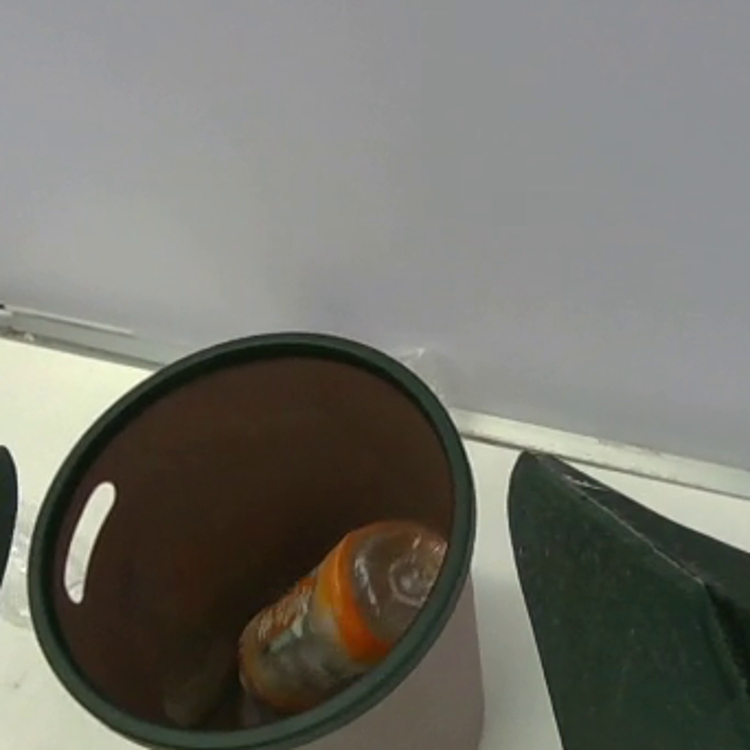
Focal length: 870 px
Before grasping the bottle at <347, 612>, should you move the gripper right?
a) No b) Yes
b
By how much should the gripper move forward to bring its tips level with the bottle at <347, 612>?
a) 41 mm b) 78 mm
b
